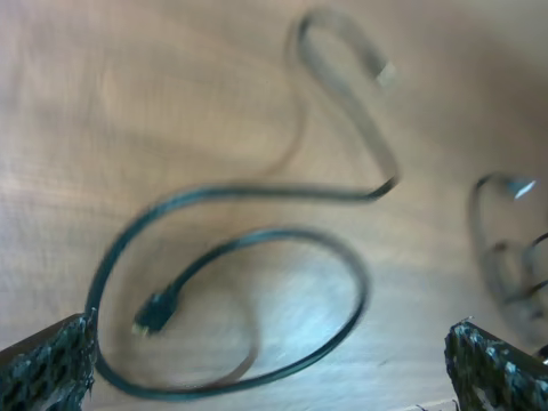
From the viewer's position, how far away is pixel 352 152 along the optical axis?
32.2cm

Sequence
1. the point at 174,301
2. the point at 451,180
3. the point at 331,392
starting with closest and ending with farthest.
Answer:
the point at 174,301 → the point at 331,392 → the point at 451,180

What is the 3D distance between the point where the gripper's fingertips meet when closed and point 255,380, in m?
0.155

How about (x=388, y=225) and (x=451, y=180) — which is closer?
(x=388, y=225)

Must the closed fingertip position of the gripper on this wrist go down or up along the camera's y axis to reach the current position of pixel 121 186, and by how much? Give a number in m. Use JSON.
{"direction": "up", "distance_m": 0.045}

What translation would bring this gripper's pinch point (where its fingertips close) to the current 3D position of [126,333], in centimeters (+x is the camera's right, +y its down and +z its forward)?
(-7.8, 3.4, 9.9)

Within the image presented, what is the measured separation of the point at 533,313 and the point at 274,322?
39.1 cm

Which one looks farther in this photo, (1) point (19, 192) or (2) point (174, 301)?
(2) point (174, 301)

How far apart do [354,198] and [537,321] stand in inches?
13.27

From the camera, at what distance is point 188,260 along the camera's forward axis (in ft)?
0.726

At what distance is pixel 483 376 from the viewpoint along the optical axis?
3.16 inches

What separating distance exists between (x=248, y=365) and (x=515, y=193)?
44.7 centimetres

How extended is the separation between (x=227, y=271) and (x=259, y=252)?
0.088 feet

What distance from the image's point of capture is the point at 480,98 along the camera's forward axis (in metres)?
0.486

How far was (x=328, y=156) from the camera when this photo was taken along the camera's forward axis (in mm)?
304

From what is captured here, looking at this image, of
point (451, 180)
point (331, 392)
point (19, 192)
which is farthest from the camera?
point (451, 180)

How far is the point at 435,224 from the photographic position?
372 mm

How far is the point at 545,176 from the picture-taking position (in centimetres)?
56.5

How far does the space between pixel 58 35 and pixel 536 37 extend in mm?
696

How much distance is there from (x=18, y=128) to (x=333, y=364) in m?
0.244

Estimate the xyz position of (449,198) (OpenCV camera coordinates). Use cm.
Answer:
(18.8, -0.8, 39.6)

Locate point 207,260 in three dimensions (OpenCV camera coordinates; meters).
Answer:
(-0.041, 0.034, 0.228)

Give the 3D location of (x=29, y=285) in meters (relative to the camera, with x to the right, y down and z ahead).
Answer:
(-0.116, 0.038, 0.175)

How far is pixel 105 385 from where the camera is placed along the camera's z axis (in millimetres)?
184

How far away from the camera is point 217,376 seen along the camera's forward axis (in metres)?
0.217

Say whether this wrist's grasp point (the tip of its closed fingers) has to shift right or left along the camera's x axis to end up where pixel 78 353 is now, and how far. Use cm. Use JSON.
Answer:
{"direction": "left", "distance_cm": 4.6}

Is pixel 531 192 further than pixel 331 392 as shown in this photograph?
Yes
